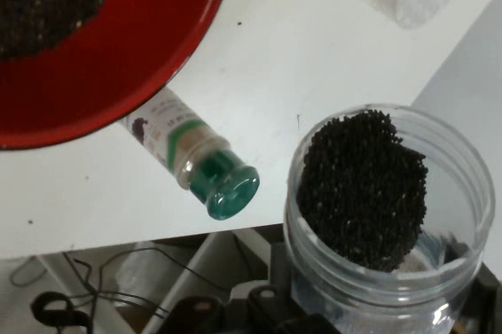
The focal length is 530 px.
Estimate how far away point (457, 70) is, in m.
0.95
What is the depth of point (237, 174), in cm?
28.9
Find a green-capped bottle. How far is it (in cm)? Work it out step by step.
Position in the image: (200, 158)
Opposite edges: (172, 174), (214, 132)
Size in pixels = √((214 - 172)² + (174 - 132)²) = 59 px
Physical size ≈ 3.4 cm
Depth = focal length × physical size / size in pixels = 530 × 3.4 / 59 = 30.5 cm
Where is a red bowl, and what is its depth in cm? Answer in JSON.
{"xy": [106, 81], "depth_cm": 25.1}
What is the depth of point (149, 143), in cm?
31.0
